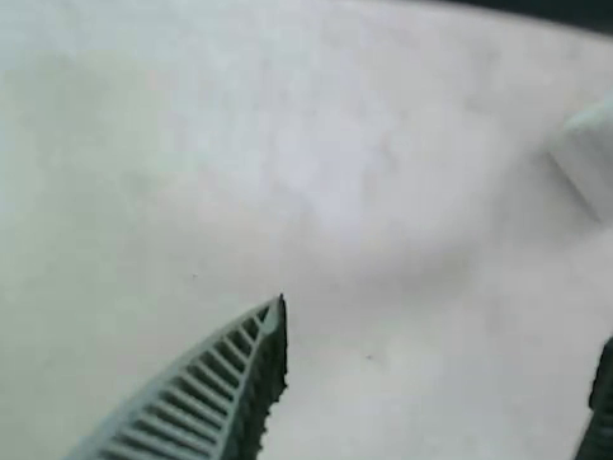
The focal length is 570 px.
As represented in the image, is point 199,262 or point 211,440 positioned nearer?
point 211,440

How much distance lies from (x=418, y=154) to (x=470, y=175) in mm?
16

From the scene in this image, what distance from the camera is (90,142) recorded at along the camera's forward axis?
7.44 inches

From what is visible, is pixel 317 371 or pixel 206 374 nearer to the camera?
pixel 206 374

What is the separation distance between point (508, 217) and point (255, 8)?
103mm

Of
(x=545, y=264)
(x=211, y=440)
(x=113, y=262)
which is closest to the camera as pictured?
(x=211, y=440)

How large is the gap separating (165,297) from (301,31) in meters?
0.094

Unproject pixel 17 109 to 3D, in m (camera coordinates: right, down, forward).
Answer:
(-0.098, -0.041, 0.196)

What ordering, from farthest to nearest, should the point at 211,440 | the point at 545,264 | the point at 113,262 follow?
the point at 113,262 → the point at 545,264 → the point at 211,440

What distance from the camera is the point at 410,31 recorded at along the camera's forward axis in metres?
0.174

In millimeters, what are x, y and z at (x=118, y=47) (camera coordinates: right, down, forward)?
(-63, -61, 192)

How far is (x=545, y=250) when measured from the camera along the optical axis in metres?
0.158

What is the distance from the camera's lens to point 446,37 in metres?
0.172

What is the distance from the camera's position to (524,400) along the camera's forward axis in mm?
154

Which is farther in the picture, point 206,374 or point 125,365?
point 125,365

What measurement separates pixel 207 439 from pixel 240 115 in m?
0.115

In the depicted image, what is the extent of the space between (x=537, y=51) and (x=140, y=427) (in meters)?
0.146

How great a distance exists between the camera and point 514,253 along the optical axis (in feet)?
0.523

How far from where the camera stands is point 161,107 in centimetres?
18.6

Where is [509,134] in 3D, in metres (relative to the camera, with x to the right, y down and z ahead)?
(0.059, -0.028, 0.164)

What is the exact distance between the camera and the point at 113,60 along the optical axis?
192 mm

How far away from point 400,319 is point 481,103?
67 millimetres

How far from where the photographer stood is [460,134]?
0.167 m
